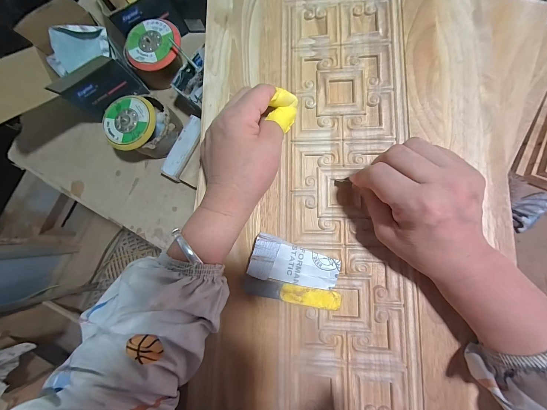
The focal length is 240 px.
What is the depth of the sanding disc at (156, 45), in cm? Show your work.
Opposite edges: (124, 44), (181, 44)
Physical size ≈ 11.6 cm
Apparent size = 181 - 124 = 57 px
Distance = focal length × physical size / apparent size = 240 × 11.6 / 57 = 48.8 cm
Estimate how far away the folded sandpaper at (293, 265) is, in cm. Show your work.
Opposite edges: (251, 253), (337, 278)
Physical size ≈ 9.2 cm
Apparent size = √((337 - 251)² + (278 - 253)²) = 90 px
Distance = focal length × physical size / apparent size = 240 × 9.2 / 90 = 24.5 cm
